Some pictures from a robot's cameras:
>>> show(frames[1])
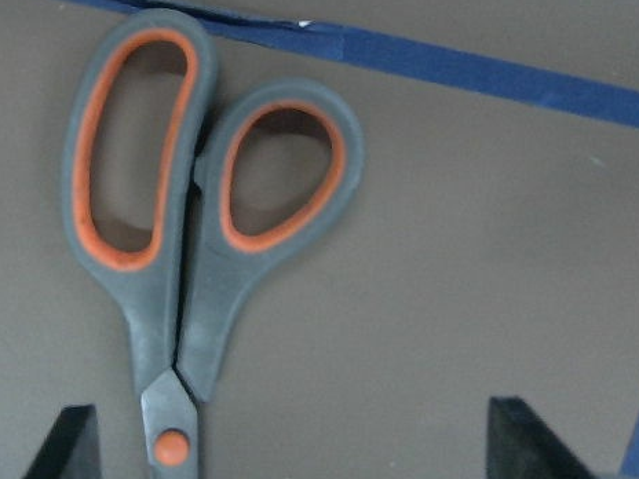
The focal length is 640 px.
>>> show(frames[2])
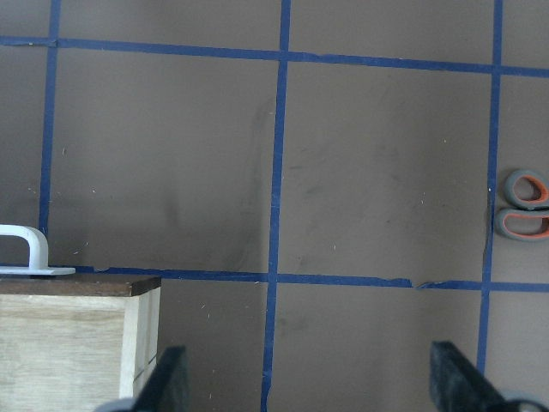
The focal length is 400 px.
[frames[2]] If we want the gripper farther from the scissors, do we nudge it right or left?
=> left
